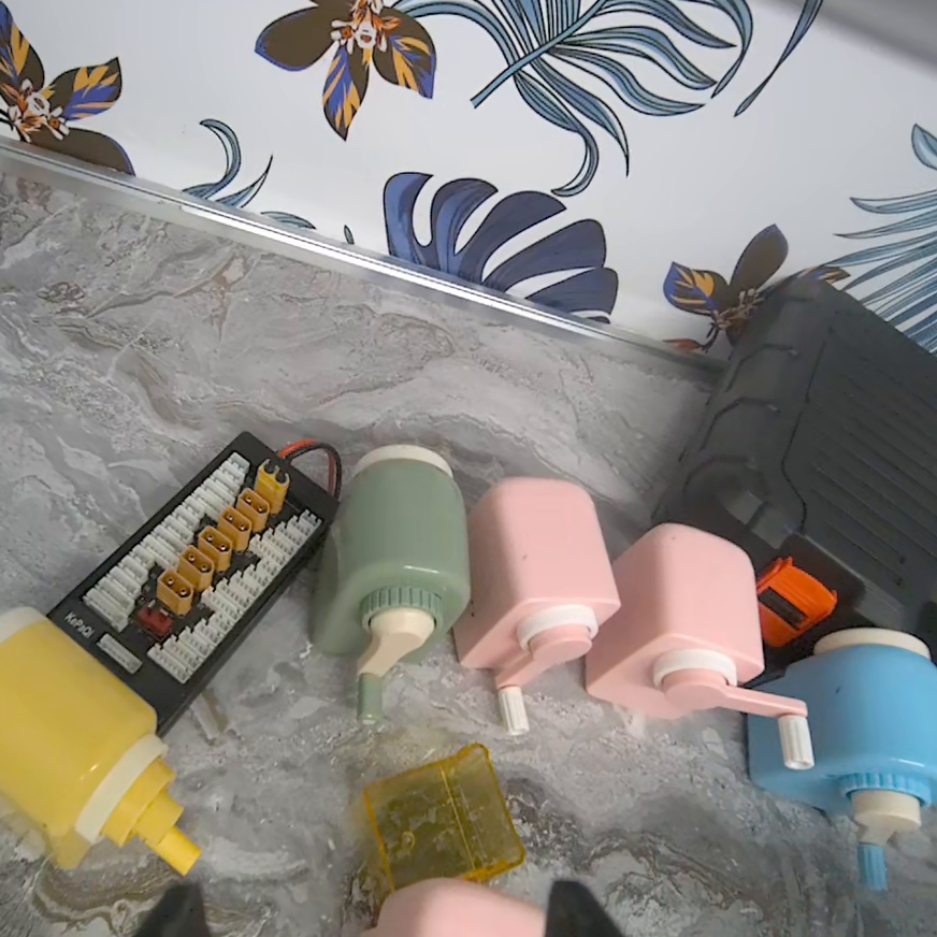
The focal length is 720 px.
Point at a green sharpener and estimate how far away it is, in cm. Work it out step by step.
Pixel: (384, 560)
Opposite edges: (356, 693), (437, 453)
Span in the image = √((437 - 356)² + (693 - 453)²) = 253 px
True span ≈ 10.7 cm
Depth = focal length × true span / span in the image = 720 × 10.7 / 253 = 30.5 cm
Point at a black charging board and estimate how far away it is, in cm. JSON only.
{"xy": [211, 557], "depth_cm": 33.5}
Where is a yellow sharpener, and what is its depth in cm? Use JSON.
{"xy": [44, 739], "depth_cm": 22.0}
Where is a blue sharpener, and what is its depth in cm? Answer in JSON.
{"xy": [849, 710], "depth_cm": 33.3}
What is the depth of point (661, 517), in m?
0.421
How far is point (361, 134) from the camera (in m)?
0.488
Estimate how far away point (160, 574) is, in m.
0.330
